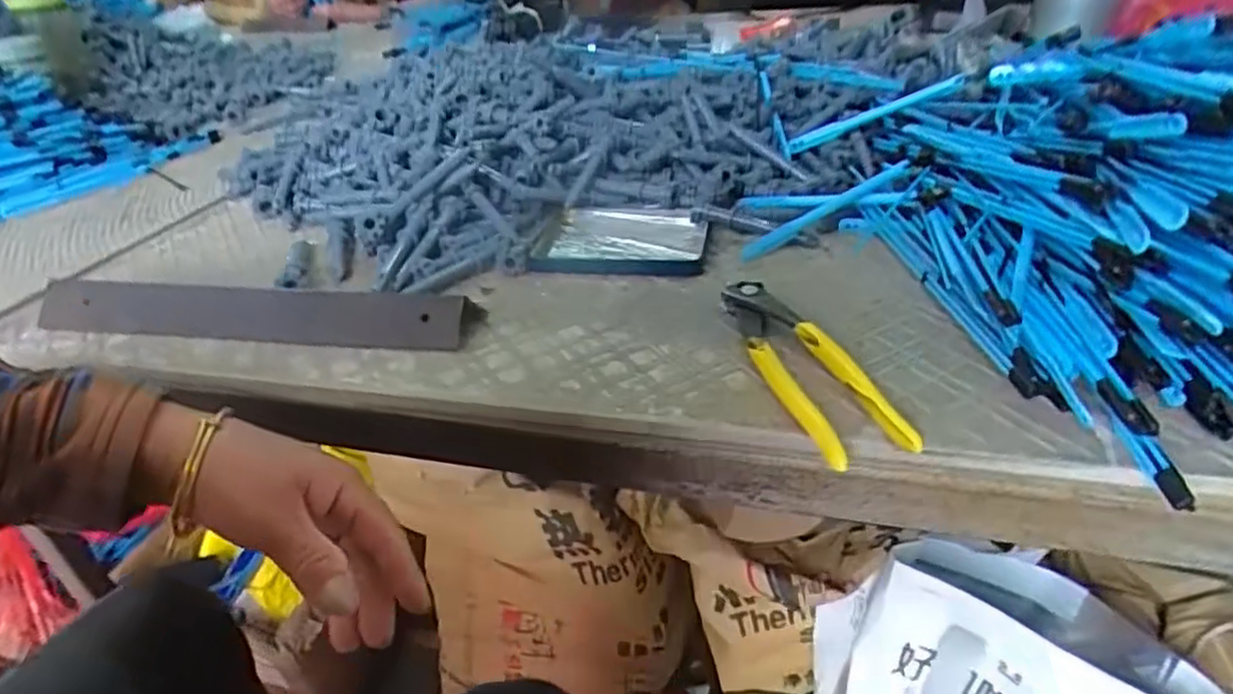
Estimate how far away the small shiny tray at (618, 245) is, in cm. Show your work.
Edge pixels: (539, 240), (706, 243)
Physical size across the line of sight ≈ 12.9 cm
Size in the image = √((706 - 539)² + (243 - 240)²) = 167 px
Focal length ≈ 700 px
Depth = focal length · physical size / size in the image = 700 · 12.9 / 167 = 54.1 cm
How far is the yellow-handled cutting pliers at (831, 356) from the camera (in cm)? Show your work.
Edge pixels: (757, 281), (911, 453)
Physical size across the line of sight ≈ 12.6 cm
Size in the image = √((911 - 757)² + (453 - 281)²) = 231 px
Depth = focal length · physical size / size in the image = 700 · 12.6 / 231 = 38.2 cm
